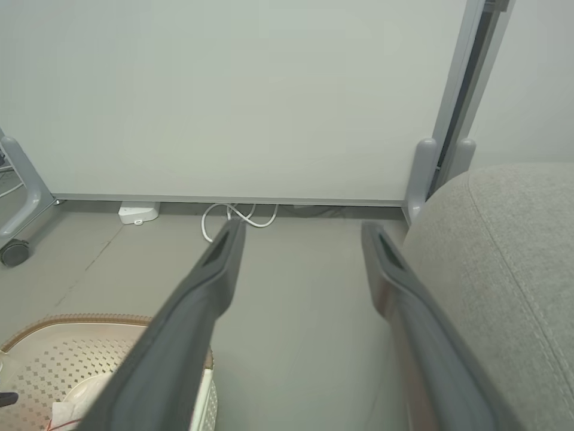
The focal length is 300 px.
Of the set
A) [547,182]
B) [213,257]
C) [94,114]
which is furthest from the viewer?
[94,114]

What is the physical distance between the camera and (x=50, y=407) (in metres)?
0.434

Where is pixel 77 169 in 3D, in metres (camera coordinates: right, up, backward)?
(-0.509, 0.113, -0.724)

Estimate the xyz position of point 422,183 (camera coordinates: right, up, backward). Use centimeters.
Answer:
(30.7, 7.3, -64.5)

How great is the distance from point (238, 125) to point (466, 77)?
443mm

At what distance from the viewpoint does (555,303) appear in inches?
7.02

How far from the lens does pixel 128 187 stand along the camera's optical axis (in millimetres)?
747

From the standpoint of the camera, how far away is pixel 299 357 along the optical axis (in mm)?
505

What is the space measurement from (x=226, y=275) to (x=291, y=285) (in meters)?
0.548

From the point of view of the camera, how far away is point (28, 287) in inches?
25.69

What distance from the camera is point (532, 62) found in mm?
464

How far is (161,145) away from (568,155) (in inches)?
34.59

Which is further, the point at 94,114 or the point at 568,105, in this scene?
the point at 94,114

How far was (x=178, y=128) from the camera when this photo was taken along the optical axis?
0.626 meters

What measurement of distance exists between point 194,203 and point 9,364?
1.727 feet

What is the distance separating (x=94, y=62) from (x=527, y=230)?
2.351 ft

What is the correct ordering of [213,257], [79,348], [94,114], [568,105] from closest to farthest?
[213,257] < [79,348] < [568,105] < [94,114]

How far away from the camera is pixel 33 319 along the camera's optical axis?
588 millimetres

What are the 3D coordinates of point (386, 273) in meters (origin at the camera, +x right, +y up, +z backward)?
(0.027, -0.016, -0.078)

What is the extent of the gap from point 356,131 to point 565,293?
46.8cm

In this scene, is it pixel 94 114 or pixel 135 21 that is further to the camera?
pixel 94 114

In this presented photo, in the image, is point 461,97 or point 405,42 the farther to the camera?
point 461,97

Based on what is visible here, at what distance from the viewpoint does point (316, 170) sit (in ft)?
2.156
